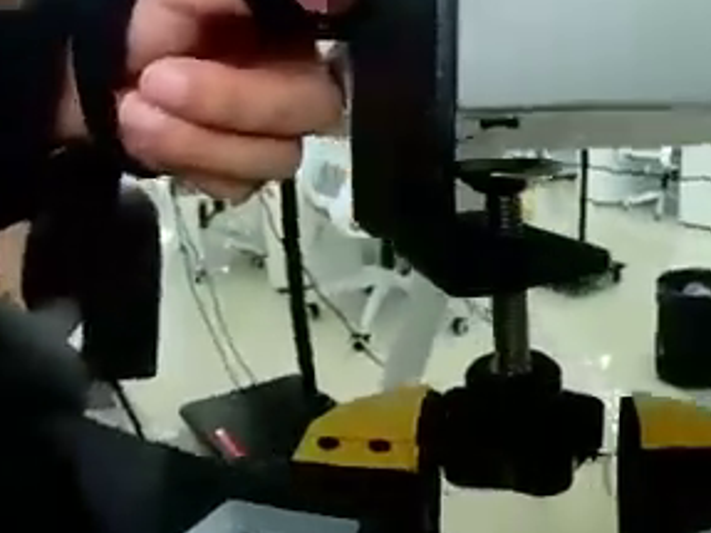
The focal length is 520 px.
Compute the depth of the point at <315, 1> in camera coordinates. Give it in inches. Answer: 4.0 in
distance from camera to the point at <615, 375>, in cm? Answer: 139.3 cm
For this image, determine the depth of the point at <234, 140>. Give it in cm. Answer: 14.4 cm
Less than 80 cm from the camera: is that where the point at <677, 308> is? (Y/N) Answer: N
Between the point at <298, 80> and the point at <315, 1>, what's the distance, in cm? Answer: 3.8 cm
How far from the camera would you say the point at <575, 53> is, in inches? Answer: 1.7 in
